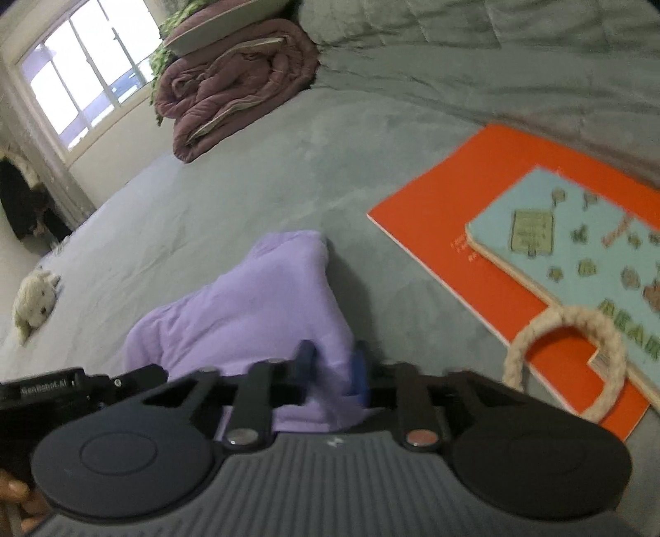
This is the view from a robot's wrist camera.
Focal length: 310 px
camera-to-spot at pixel column 371, row 232 distance: 0.224 meters
camera-to-orange book at pixel column 453, row 214 distance: 0.195 meters
camera-to-rolled maroon quilt at pixel column 232, row 90 distance: 0.714 meters
camera-to-spot at pixel column 564, row 407 distance: 0.094 meters
camera-to-teal picture book at pixel column 577, row 240 distance: 0.125 meters
camera-to-spot at pixel column 364, row 376 distance: 0.092 meters
estimated depth of the spot at pixel column 253, row 60: 0.685 meters
the spot at pixel column 417, row 336 observed depth: 0.156 meters
